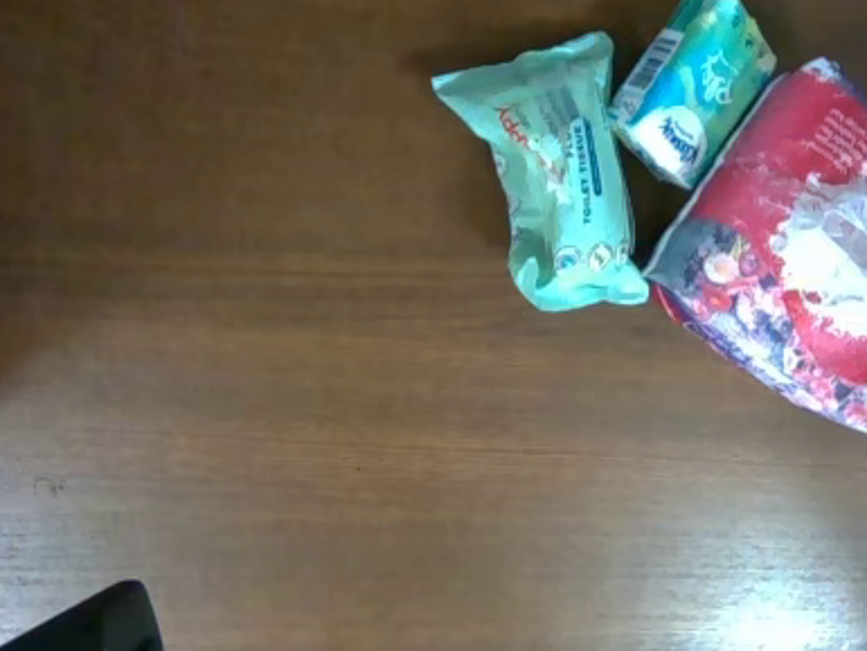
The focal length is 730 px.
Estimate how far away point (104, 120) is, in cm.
32.7
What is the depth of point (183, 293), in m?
0.345
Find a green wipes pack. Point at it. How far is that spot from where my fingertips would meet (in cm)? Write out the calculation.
Where the fingertips would meet: pixel (515, 619), depth: about 9.5 cm
Green wipes pack: pixel (530, 100), depth: about 31.3 cm
Forward = object depth - fingertip depth = 31.3 - 9.5 = 21.8 cm
Right of the fingertips: about 0.4 cm
Down from the fingertips: about -14.5 cm
Distance = sqrt(forward^2 + right^2 + down^2) = sqrt(21.8^2 + 0.4^2 + (-14.5)^2) = 26.2 cm
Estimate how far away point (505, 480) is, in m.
0.383
